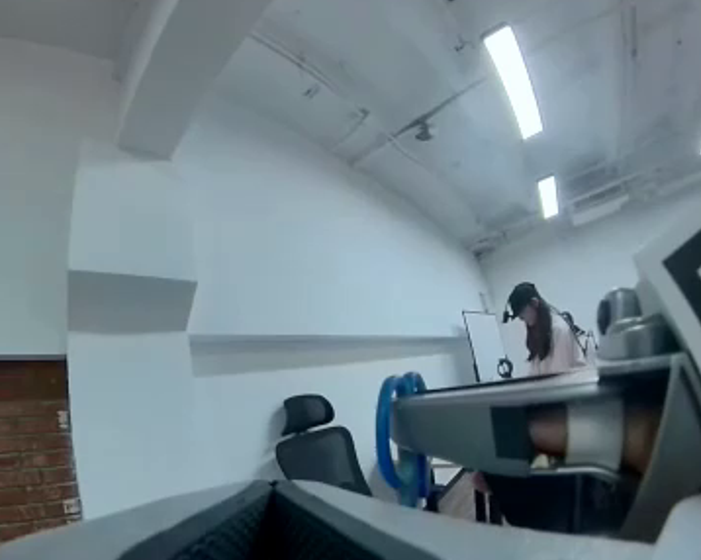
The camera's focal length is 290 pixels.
The distance from the camera to the surface at (363, 237) is 2.28 metres.
In this image, the depth of the surface at (284, 267) is roughly 1.52 metres.
Seen from the camera, of the surface at (361, 279) and the surface at (484, 134) the further one is the surface at (484, 134).
The distance of the surface at (363, 237) from the surface at (284, 267) is about 0.91 metres.
Between the surface at (374, 537) and the surface at (390, 233), the more distant from the lens is the surface at (390, 233).
A string stretched from the surface at (374, 537) to the surface at (390, 233) would measure 2.71 metres.
